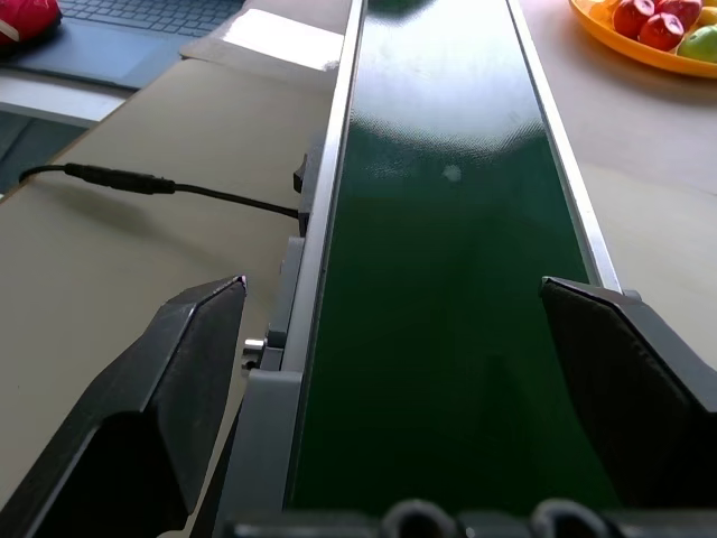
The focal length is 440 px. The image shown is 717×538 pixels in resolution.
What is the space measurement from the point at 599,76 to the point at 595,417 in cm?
34.8

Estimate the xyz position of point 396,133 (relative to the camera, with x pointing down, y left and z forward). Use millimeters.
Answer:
(-48, -14, 155)

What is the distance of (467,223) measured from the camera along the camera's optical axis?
0.134 m

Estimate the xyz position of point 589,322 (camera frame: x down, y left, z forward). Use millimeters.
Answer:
(10, -44, 83)

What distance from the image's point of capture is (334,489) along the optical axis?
8.9 centimetres

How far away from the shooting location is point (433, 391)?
103mm

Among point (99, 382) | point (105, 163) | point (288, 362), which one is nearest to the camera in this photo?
point (99, 382)

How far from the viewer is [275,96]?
11.32 inches

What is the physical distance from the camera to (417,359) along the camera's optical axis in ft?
0.352

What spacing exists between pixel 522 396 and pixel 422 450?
2.5 centimetres

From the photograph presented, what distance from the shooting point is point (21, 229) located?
0.697 feet

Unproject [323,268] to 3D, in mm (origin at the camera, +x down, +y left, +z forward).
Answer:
(-1, 10, 125)

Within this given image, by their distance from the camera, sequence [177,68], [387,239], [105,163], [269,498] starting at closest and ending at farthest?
[269,498], [387,239], [105,163], [177,68]

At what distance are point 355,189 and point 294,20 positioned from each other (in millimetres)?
281

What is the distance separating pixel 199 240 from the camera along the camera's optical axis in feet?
0.695

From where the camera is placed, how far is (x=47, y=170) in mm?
234

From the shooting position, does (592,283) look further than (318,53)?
No

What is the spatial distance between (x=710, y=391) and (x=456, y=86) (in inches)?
5.70

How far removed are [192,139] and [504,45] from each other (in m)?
0.174

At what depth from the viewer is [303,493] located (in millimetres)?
87

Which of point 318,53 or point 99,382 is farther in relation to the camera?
point 318,53

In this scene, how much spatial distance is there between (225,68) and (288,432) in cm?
28.5
